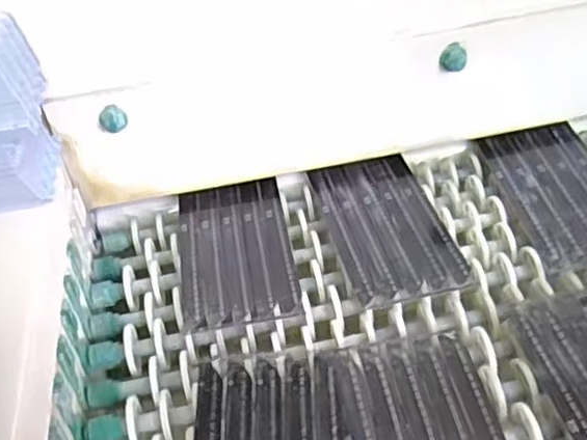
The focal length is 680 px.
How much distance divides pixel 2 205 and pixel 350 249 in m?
0.28

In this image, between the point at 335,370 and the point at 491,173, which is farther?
the point at 491,173

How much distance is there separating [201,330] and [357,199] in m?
0.20

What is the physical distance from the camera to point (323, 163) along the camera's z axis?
691 mm

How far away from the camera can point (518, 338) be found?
0.51 m

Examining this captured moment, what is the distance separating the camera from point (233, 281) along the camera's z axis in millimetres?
571

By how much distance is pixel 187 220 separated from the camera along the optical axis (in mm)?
635

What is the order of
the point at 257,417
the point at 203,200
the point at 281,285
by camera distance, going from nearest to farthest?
the point at 257,417, the point at 281,285, the point at 203,200

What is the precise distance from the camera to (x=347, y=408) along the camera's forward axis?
468mm

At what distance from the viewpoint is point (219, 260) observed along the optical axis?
593 mm

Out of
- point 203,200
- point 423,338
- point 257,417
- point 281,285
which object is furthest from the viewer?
point 203,200

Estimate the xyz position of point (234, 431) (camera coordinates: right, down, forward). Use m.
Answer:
(-0.039, 0.138, 0.445)

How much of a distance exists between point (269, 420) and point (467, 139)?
377 mm

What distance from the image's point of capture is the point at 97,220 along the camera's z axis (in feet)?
2.24

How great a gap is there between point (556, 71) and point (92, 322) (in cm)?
51.0

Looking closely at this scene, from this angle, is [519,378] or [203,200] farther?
[203,200]

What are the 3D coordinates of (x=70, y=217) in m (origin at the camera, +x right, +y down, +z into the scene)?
(-0.192, -0.002, 0.584)

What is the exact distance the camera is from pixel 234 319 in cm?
54.5

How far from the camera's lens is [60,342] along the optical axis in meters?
0.49

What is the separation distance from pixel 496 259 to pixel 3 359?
1.287 feet

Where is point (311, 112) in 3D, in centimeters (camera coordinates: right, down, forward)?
(1.8, -11.2, 71.3)

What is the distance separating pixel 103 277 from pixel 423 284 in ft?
0.95
